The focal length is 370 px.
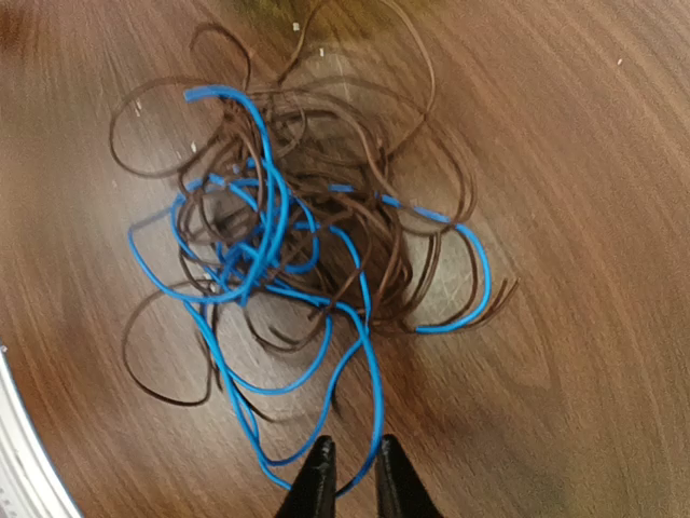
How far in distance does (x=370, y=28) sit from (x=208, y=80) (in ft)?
0.264

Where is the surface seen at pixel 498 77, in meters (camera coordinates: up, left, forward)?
(0.078, -0.065, 0.138)

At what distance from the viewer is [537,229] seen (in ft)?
0.435

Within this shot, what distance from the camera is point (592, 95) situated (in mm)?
132

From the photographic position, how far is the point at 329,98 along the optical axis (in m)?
0.146

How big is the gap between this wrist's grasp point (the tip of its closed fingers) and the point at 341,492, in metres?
0.060

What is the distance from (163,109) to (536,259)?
0.184 meters

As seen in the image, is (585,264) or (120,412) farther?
(120,412)

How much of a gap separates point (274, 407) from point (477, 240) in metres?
0.106

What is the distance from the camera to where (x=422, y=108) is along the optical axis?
0.141m

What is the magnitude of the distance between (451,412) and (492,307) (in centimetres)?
4.5

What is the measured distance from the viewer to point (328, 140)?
0.474 ft

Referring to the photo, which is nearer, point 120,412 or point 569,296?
point 569,296

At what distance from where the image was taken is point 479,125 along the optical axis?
138mm

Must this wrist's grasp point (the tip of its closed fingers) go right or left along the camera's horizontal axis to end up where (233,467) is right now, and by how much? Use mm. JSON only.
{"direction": "left", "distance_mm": 55}

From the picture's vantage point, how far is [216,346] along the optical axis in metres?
0.143

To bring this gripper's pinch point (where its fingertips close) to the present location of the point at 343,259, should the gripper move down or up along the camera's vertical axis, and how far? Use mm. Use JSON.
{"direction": "up", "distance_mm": 53}

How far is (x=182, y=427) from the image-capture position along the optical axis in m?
0.145

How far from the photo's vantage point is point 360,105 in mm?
144

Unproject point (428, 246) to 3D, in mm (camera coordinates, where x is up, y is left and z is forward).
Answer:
(4, -30, 138)

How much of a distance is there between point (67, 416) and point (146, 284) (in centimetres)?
10.6

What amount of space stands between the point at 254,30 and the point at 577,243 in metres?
0.177

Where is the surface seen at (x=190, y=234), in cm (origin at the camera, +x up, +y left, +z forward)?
(1.0, 7.0, 14.9)

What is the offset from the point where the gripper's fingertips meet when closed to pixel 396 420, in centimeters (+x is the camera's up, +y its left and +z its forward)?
(-1.0, -1.7, 4.3)
